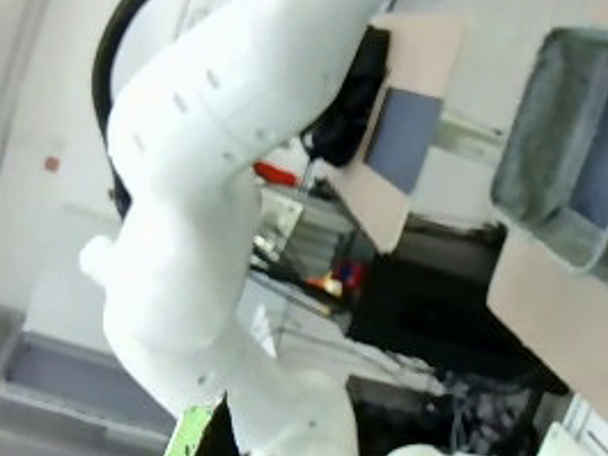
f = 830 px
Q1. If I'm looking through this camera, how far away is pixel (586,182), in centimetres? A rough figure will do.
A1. around 88 centimetres

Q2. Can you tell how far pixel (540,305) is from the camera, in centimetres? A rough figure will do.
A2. around 91 centimetres

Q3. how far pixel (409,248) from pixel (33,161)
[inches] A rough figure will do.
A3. around 178 inches

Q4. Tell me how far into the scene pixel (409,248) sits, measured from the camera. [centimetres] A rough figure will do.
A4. around 205 centimetres

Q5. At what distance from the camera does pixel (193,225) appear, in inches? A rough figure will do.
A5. around 26 inches

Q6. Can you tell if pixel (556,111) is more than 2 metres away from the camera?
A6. no

